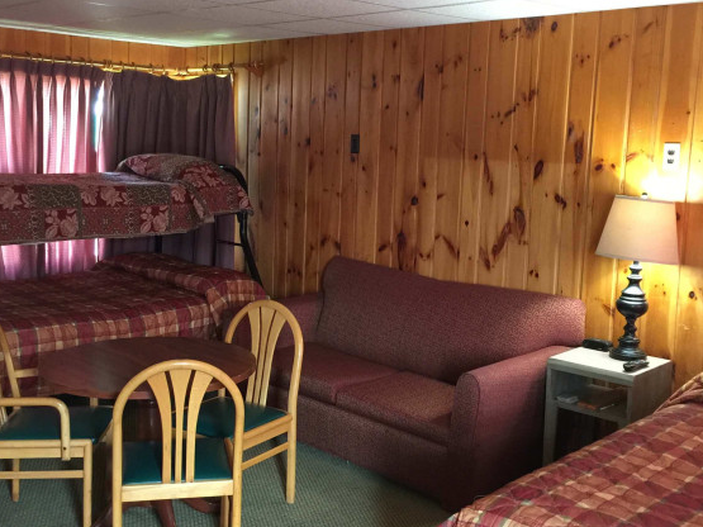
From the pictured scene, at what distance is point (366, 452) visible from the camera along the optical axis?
3776 millimetres

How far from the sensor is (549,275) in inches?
158

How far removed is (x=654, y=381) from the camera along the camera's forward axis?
3.47 metres

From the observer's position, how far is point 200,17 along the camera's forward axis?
4.27 m

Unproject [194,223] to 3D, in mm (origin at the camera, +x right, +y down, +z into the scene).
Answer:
(-932, -237, 4947)

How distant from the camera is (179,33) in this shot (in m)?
4.97

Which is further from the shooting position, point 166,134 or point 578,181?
point 166,134

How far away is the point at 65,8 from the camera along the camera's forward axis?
408cm

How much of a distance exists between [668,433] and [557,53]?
1.90 m

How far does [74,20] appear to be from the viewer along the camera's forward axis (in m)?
4.54

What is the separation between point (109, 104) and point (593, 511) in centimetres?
440

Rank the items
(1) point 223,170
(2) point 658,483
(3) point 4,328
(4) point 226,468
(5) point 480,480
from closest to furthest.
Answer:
(2) point 658,483, (4) point 226,468, (5) point 480,480, (3) point 4,328, (1) point 223,170

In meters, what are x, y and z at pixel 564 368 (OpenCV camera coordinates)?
(0.89, 0.44, 3.52)

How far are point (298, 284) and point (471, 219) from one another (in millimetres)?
1412

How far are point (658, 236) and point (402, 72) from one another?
5.87 ft

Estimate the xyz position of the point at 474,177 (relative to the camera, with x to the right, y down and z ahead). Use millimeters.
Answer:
(626, -436, 4269)

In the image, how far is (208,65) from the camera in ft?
18.9

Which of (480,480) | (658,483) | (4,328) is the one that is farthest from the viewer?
(4,328)

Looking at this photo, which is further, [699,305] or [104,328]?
[104,328]

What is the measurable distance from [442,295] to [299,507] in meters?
1.33

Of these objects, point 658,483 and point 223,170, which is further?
point 223,170

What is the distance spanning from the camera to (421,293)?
433cm

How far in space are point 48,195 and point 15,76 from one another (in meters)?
1.18
